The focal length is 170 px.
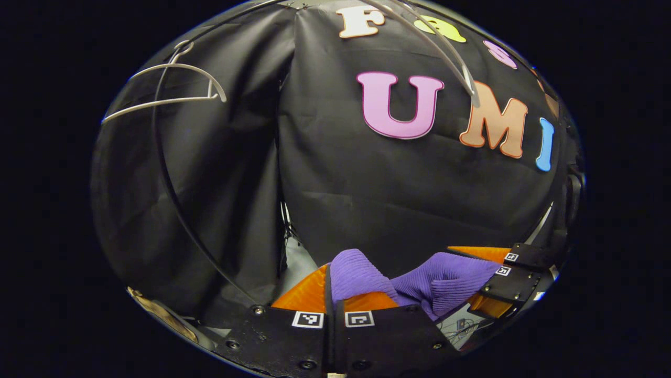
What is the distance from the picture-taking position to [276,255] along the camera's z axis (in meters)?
0.631

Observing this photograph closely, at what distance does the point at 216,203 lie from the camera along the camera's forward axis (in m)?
0.446

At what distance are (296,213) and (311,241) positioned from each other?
172mm

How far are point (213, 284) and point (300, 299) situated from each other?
0.617 metres

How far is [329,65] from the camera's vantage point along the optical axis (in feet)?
1.539

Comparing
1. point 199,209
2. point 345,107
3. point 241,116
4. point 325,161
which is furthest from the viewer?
point 325,161

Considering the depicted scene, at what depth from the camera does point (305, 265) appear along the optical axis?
2.534 ft

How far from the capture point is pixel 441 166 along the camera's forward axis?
1.736 ft

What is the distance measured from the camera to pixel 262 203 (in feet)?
2.054

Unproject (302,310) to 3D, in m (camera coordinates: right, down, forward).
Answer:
(-0.019, 0.076, 0.072)

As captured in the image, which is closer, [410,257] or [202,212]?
[202,212]

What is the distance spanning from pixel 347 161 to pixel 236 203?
17.73 inches

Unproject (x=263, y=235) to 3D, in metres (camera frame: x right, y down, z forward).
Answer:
(-0.282, 0.197, 0.601)

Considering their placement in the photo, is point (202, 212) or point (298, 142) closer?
point (202, 212)

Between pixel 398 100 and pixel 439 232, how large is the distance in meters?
0.652

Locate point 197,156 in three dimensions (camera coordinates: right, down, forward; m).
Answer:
(-0.392, -0.114, 0.350)

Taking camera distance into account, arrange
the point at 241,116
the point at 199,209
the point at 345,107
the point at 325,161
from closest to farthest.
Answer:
the point at 199,209
the point at 241,116
the point at 345,107
the point at 325,161

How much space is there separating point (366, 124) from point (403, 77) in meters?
0.267

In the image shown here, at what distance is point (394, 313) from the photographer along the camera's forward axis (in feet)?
0.198

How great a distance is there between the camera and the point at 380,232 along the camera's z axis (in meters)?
0.686

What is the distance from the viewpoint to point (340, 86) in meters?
0.515

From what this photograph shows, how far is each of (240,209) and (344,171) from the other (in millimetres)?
427

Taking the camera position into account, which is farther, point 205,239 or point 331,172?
point 331,172
